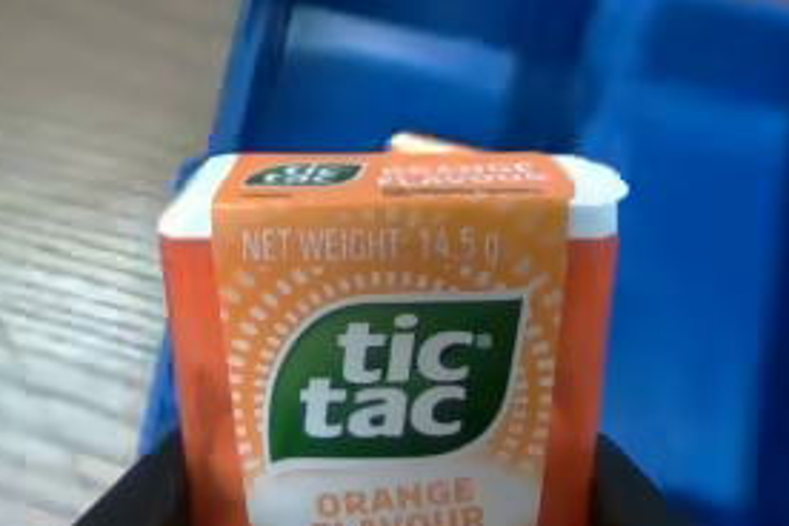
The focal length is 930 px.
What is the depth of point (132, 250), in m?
0.310
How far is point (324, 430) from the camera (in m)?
0.077
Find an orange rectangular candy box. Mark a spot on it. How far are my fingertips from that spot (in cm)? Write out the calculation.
Where the fingertips would meet: pixel (376, 489), depth: about 9.7 cm
Orange rectangular candy box: pixel (387, 275), depth: about 7.4 cm
Forward = object depth - fingertip depth = 7.4 - 9.7 = -2.3 cm
Right of the fingertips: about 0.1 cm
Down from the fingertips: about -2.6 cm
Total distance = sqrt(forward^2 + right^2 + down^2) = sqrt((-2.3)^2 + 0.1^2 + (-2.6)^2) = 3.5 cm
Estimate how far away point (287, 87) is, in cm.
32.1
